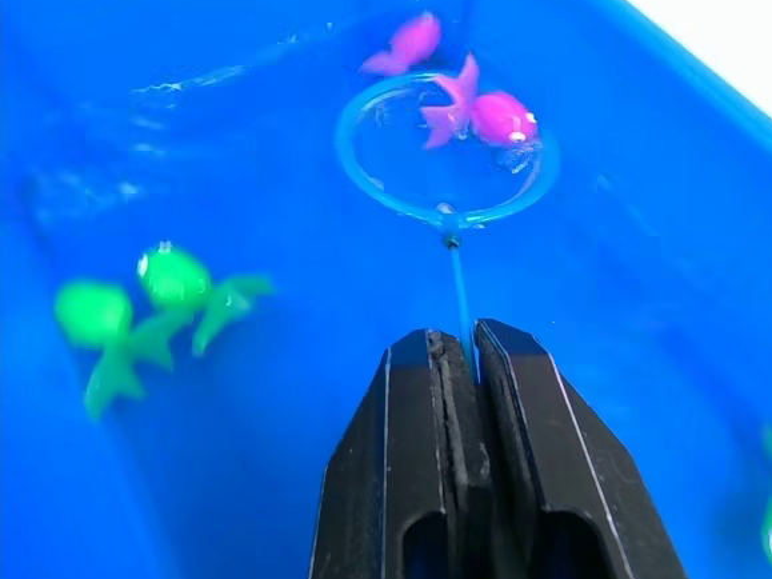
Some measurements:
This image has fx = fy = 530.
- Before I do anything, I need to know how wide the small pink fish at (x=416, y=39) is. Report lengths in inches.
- 0.6 in.
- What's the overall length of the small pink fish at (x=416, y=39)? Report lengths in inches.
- 1.1 in.
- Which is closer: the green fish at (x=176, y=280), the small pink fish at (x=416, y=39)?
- The green fish.
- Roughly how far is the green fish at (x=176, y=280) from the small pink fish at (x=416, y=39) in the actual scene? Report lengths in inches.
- 4.9 in.
